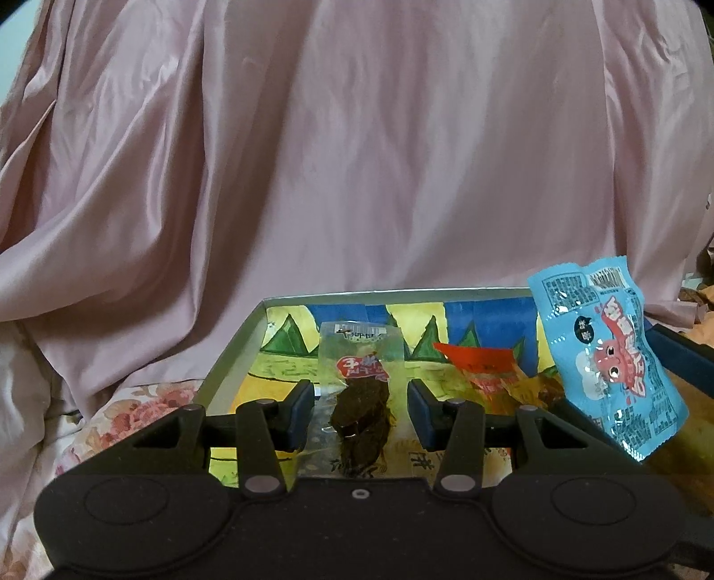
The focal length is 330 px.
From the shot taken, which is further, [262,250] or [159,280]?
[262,250]

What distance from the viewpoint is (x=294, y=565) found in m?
0.039

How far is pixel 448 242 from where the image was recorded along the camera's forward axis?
37.6 centimetres

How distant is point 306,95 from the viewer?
1.127 ft

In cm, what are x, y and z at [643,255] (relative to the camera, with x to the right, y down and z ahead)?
(43.8, -8.0, 37.4)

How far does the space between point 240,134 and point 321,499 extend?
0.324 metres

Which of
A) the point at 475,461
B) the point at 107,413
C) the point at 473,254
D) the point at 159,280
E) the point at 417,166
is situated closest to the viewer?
the point at 475,461

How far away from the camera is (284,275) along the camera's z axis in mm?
402

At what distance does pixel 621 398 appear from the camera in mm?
95

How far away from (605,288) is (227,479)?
22.6 centimetres

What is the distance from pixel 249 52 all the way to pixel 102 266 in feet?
0.791

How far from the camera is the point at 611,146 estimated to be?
36.3 cm

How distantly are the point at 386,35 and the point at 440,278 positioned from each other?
12.22 inches

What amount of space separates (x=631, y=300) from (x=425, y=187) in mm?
271

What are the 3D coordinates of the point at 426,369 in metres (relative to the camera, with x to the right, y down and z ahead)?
(0.053, 0.050, 0.261)

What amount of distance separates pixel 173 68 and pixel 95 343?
0.302 metres

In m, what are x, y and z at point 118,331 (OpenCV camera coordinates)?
(-0.259, 0.026, 0.288)

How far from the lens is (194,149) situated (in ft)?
0.874

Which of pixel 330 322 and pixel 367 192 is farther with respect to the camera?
pixel 367 192

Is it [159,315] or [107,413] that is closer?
[107,413]

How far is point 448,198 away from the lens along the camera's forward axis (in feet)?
1.137

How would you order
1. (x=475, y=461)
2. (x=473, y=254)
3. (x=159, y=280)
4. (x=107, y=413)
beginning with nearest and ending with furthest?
(x=475, y=461)
(x=107, y=413)
(x=159, y=280)
(x=473, y=254)

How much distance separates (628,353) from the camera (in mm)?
101
